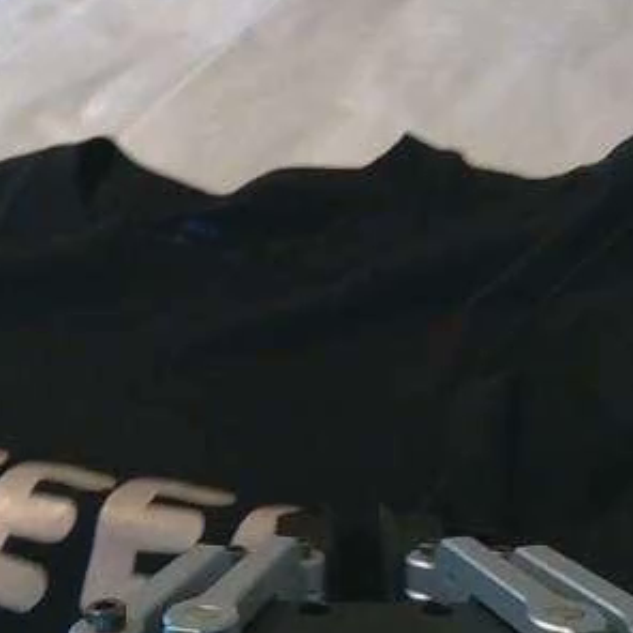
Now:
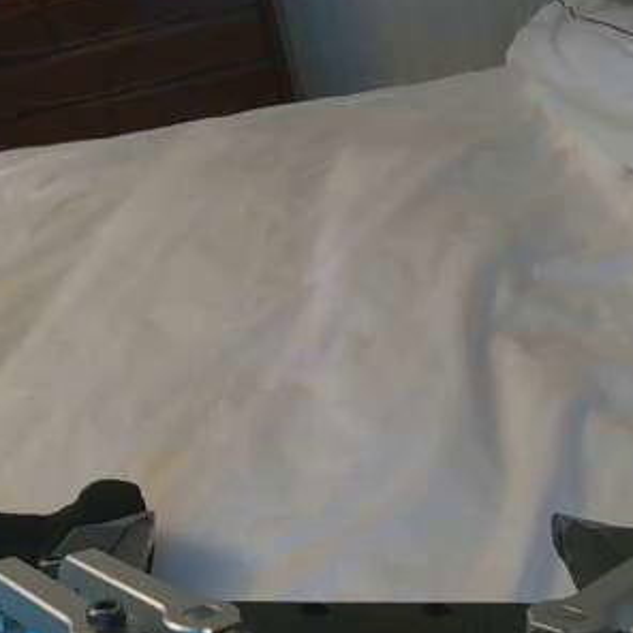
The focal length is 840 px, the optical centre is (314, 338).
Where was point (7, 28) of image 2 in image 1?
out of view
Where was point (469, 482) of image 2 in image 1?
out of view
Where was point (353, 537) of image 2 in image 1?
out of view
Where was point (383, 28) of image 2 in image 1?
out of view
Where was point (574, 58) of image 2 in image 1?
out of view
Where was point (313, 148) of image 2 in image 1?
out of view
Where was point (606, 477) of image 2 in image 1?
out of view
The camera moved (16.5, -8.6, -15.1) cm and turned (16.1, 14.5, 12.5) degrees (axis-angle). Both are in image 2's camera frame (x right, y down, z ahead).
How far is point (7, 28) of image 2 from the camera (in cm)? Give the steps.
In image 1: out of view, so can't triangulate
Estimated depth: about 281.9 cm
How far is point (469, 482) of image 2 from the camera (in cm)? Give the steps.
In image 1: out of view, so can't triangulate
Estimated depth: about 47.8 cm
